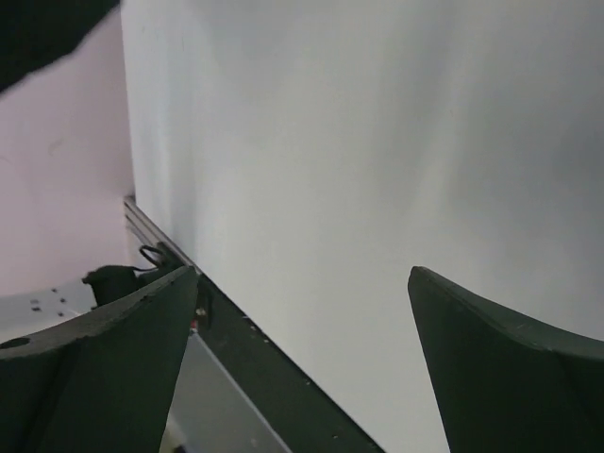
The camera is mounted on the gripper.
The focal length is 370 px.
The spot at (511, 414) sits 75 millimeters from the camera.
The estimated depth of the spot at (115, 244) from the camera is 828 millimeters.
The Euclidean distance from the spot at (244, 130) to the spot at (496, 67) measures 269 millimeters.
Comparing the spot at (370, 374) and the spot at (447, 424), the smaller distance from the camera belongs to the spot at (447, 424).
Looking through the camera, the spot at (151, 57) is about 571 millimeters away.
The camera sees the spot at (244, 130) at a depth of 410 millimeters.
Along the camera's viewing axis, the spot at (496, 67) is 208 millimeters out.
